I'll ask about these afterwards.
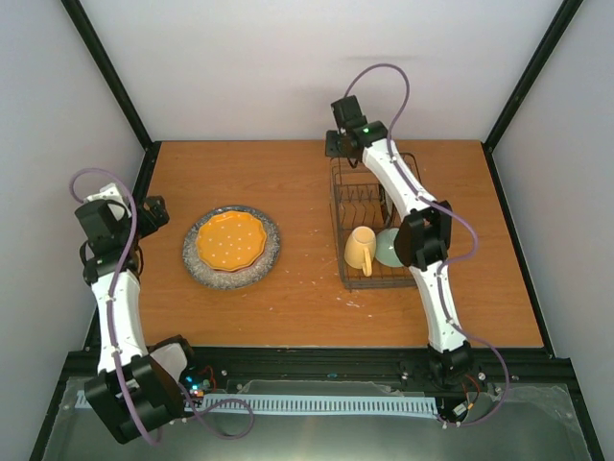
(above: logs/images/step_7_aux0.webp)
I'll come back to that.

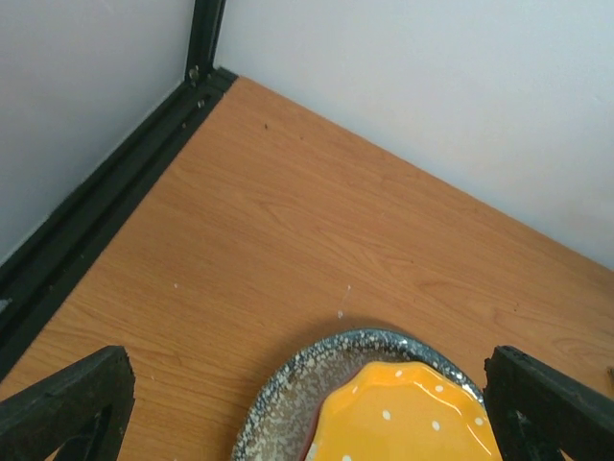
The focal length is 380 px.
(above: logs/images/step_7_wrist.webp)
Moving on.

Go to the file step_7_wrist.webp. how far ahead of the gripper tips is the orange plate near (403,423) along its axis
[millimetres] 141
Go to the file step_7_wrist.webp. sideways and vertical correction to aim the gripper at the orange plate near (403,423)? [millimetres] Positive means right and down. [+78, +198]
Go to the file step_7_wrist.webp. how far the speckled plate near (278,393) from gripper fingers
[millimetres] 224
